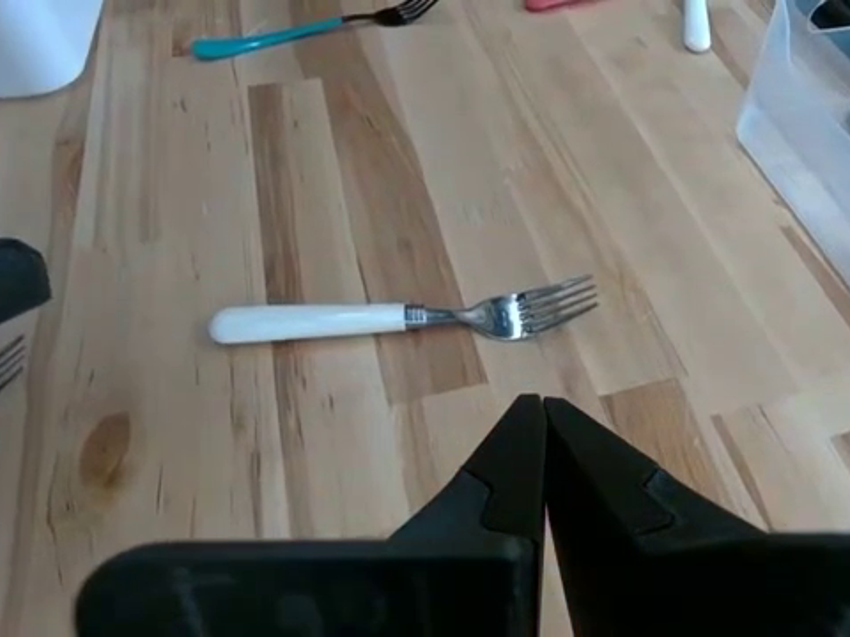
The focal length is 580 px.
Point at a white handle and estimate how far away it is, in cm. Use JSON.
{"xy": [264, 324], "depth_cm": 25.0}
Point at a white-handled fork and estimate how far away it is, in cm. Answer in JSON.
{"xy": [512, 317], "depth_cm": 26.7}
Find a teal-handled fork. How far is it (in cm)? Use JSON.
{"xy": [225, 50], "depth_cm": 36.3}
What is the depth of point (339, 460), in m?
0.227
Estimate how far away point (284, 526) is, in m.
0.212
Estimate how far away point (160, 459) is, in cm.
22.2
